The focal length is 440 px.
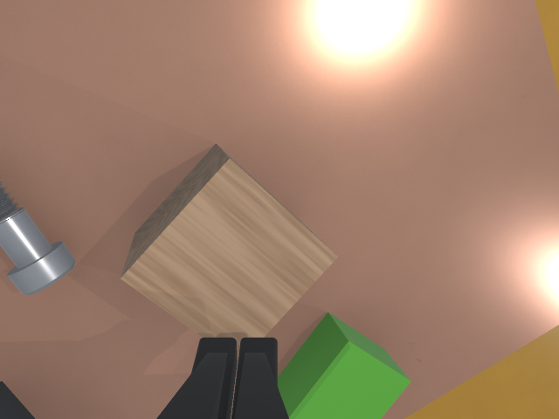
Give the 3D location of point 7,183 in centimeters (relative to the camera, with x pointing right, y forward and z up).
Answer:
(-8.9, 14.5, 0.8)

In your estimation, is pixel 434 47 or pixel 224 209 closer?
pixel 224 209

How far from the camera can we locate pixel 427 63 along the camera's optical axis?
0.17 metres

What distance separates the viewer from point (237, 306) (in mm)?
126

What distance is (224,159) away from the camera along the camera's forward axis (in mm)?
120

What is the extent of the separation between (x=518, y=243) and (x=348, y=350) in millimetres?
96

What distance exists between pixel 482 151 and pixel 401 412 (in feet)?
0.40

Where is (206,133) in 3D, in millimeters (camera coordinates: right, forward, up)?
(-26, 155, 26)

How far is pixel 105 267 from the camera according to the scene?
0.519 feet

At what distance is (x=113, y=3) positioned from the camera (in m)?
0.14

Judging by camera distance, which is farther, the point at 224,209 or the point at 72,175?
the point at 72,175

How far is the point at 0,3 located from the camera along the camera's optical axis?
0.13 m

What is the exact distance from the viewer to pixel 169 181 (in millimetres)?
156

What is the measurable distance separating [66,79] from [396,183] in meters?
0.12

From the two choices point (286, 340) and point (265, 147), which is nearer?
point (265, 147)

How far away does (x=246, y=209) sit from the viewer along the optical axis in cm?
12.0

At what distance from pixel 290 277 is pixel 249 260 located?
0.52 inches
